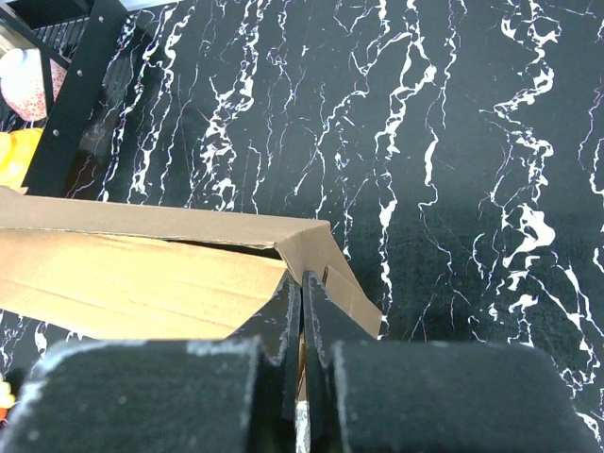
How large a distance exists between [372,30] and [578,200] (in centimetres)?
28.8

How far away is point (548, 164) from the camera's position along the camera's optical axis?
321 millimetres

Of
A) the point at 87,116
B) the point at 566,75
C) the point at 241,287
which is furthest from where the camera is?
the point at 87,116

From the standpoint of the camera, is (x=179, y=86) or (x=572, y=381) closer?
(x=572, y=381)

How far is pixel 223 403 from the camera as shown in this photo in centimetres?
3.1

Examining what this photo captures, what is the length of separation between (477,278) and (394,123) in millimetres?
177

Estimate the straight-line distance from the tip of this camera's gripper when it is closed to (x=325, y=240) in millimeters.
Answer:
32

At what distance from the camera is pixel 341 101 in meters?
0.414

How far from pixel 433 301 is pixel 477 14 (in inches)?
12.33

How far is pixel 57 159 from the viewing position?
0.476 m

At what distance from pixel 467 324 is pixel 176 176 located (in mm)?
362

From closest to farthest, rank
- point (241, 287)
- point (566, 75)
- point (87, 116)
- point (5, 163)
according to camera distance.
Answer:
point (241, 287) < point (566, 75) < point (5, 163) < point (87, 116)

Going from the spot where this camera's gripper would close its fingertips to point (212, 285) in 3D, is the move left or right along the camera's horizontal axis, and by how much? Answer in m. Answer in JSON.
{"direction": "left", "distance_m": 0.052}

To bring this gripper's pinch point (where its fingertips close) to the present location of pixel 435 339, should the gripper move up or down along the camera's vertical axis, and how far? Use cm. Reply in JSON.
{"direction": "down", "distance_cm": 7.1}

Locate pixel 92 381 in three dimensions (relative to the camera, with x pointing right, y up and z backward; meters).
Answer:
(-0.018, -0.013, -0.032)

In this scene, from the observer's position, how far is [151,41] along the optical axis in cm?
56.5

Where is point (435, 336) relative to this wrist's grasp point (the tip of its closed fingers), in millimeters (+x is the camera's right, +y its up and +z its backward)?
(110, -69, -158)

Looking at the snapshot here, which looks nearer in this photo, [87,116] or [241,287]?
[241,287]

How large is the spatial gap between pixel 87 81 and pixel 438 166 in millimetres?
483

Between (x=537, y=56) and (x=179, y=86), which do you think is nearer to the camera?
(x=537, y=56)

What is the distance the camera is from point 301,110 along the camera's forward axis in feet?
1.402

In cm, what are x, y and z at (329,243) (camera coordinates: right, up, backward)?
(1.2, -0.6, -18.0)

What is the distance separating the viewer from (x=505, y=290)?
301mm

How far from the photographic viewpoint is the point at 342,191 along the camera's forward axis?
378 millimetres

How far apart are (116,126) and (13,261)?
0.325m

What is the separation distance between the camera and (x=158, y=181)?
46.5 centimetres

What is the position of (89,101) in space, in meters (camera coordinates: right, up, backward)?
(-0.306, 0.183, -0.517)
